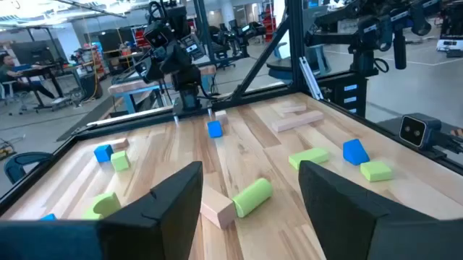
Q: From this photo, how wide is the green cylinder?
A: 1.1 in
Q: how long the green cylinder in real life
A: 2.5 in
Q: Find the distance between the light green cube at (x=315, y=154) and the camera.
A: 15.8 in
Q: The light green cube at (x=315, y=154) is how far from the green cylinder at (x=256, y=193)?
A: 5.6 in
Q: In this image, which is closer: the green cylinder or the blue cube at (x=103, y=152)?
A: The green cylinder
